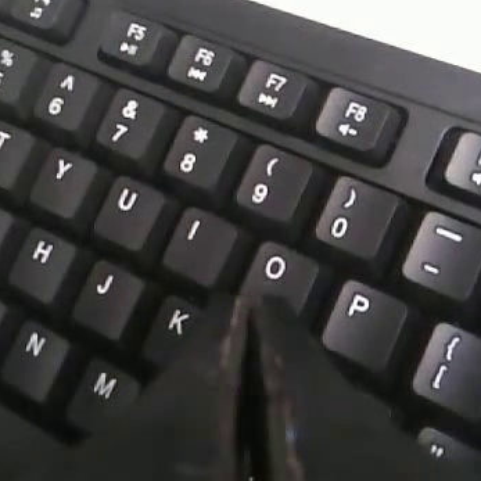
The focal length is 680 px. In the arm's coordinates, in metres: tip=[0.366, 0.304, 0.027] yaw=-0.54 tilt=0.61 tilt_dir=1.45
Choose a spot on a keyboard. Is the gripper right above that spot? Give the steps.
Keyboard: at (64, 142)
Going straight down, the gripper lands at: (272, 374)
Offset right in the image ≈ -0.054 m
Offset up in the image ≈ 0.053 m
Image right, in the arm's axes = (cos(yaw), sin(yaw)) = (cos(-0.54), sin(-0.54)) = (0.858, -0.514)
Image up, in the arm's axes = (-sin(yaw), cos(yaw)) = (0.514, 0.858)
Move = offset right × image right + offset up × image up = -0.054 × (0.858, -0.514) + 0.053 × (0.514, 0.858) = (-0.019, 0.073) m
Goal = tip + move = (0.366, 0.304) + (-0.019, 0.073) = (0.347, 0.377) m
Distance to move = √((-0.019)² + 0.073²) = 0.075 m
Lined up (within 0.02 m)? 0.075 ≥ 0.02, so no
